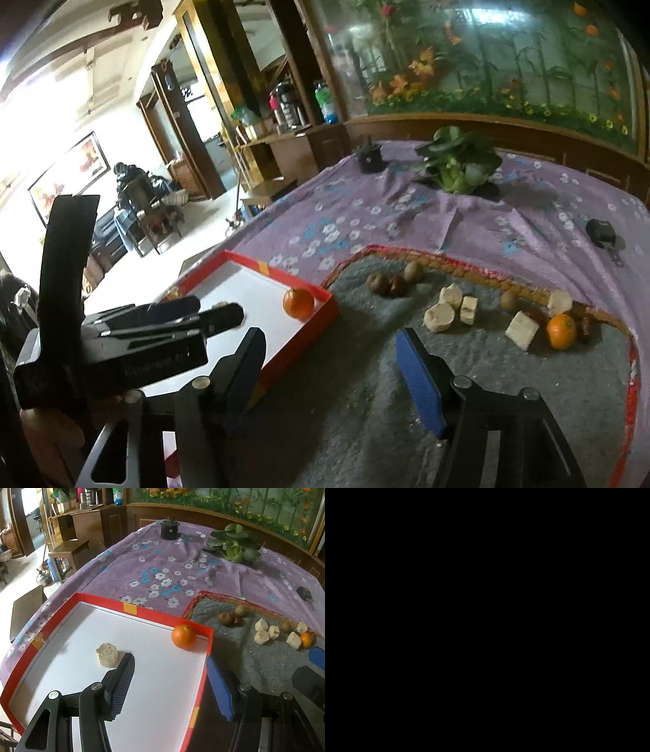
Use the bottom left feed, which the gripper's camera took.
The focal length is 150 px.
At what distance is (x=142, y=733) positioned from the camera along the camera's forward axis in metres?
0.14

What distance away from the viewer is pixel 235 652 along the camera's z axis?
0.725 ft

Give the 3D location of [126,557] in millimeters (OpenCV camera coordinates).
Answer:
(-101, -175, 398)

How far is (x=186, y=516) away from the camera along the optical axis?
1069 millimetres

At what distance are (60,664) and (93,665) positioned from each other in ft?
0.19

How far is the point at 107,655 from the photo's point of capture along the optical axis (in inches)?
7.41

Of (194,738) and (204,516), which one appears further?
(204,516)

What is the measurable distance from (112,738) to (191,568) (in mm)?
380

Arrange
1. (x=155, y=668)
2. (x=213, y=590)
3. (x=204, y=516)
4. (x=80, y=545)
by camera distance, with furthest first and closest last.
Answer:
(x=80, y=545), (x=204, y=516), (x=213, y=590), (x=155, y=668)

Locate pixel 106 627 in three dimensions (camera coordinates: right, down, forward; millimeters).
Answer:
(-92, 13, 241)

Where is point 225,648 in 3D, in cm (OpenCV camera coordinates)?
(9.9, 4.6, 22.5)

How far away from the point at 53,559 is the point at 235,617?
160.9 cm

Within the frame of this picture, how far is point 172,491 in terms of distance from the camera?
964 mm

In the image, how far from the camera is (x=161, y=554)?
41.2cm

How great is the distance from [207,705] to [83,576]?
0.37m

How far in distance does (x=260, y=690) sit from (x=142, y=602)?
25.8 centimetres

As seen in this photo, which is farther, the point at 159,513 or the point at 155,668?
the point at 159,513

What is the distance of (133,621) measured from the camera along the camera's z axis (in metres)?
0.25

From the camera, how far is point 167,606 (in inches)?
11.28

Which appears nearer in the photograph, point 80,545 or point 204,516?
point 204,516

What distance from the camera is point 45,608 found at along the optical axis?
10.23 inches

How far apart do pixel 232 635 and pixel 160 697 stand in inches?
6.12

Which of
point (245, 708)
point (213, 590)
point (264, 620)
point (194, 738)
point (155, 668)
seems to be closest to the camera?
point (245, 708)
